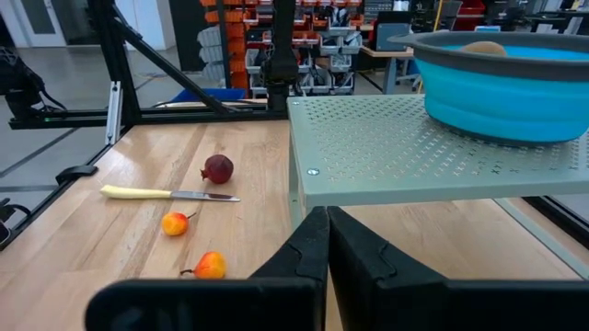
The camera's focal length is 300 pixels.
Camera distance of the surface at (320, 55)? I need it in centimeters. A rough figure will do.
226 cm.
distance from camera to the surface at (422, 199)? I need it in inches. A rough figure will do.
8 in.
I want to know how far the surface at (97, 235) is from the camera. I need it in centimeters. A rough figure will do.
39 cm.
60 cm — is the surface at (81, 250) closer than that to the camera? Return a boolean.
True
